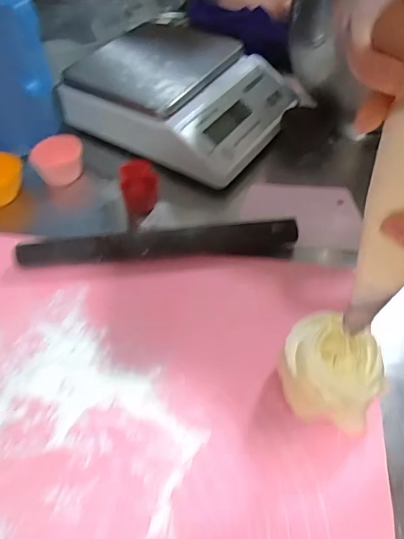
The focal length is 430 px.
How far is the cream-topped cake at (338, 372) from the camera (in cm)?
31.0
